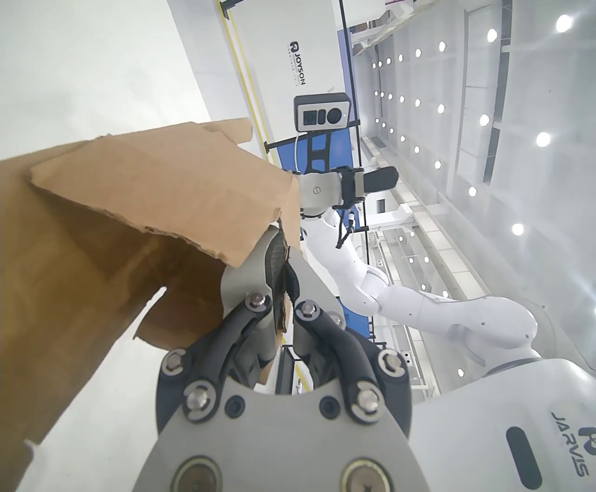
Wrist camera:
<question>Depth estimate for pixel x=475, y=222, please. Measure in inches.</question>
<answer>196 inches</answer>
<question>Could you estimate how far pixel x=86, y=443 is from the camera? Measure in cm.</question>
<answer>18 centimetres</answer>
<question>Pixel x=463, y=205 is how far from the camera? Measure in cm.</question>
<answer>525 centimetres</answer>
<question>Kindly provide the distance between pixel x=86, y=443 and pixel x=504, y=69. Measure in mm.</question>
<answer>6262 millimetres</answer>
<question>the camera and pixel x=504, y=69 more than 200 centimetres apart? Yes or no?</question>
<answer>yes</answer>
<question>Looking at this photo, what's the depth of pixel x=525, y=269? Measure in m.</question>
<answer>3.95 metres</answer>
